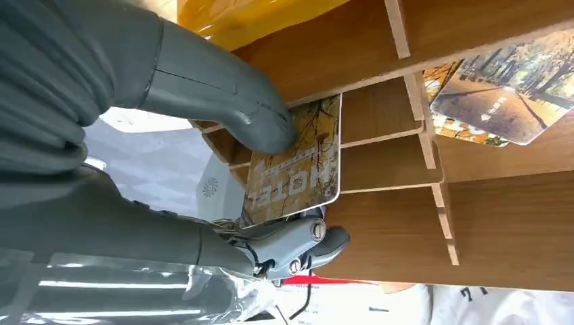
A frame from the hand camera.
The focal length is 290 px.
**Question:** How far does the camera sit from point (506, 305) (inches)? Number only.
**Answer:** 24.1

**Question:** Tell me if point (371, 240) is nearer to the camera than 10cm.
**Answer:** no

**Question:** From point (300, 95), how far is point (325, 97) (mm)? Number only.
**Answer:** 11

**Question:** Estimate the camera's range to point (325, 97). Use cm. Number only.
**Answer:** 11.7

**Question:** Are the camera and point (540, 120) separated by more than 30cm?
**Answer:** no

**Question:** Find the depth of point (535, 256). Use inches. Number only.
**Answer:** 5.8

